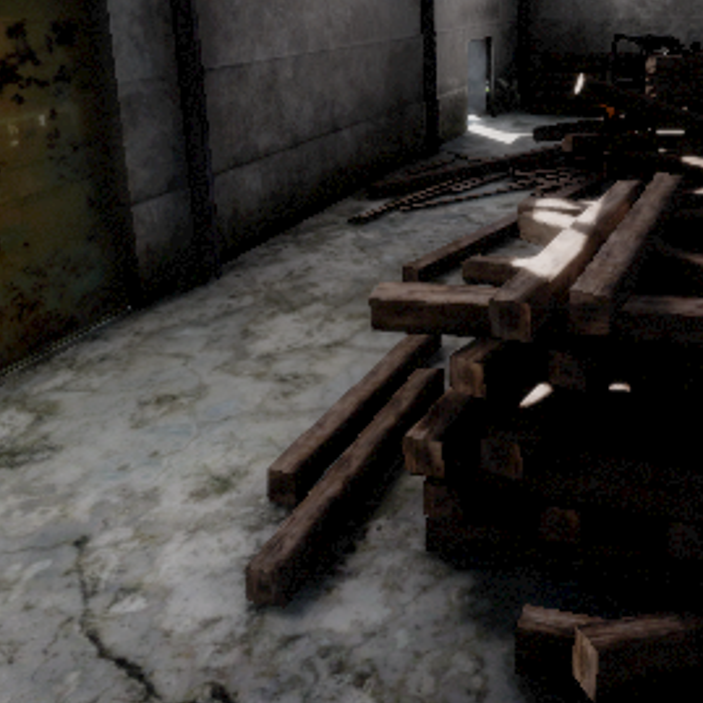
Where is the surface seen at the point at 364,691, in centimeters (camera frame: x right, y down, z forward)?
(13, 165, 478)

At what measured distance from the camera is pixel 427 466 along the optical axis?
5176 mm

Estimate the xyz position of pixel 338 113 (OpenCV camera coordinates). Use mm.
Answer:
(-213, -3951, 13691)

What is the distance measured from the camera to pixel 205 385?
8.22m

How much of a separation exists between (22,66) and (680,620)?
7.49 m

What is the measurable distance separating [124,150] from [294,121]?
11.8ft

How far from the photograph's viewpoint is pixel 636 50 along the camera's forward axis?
22023 mm

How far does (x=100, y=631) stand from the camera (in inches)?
216

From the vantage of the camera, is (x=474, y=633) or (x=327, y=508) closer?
(x=474, y=633)

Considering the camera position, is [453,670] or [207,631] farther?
[207,631]

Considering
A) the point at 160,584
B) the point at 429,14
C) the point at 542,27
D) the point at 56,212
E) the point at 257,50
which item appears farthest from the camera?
the point at 542,27

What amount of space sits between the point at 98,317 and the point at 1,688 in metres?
5.23

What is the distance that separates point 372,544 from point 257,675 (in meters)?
1.11

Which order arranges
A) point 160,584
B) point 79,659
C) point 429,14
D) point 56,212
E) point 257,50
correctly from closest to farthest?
point 79,659 → point 160,584 → point 56,212 → point 257,50 → point 429,14

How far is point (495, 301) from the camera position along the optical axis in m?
4.52

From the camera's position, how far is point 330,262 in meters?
11.2

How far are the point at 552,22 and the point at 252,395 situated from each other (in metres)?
19.0

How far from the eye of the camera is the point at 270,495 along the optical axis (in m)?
6.41

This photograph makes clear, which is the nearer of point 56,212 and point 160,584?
point 160,584

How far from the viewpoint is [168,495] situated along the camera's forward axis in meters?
6.66

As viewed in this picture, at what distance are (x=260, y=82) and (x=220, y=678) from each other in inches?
332

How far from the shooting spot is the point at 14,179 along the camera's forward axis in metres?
8.58

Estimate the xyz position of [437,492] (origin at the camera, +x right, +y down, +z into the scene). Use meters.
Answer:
(0.58, 0.83, 5.51)
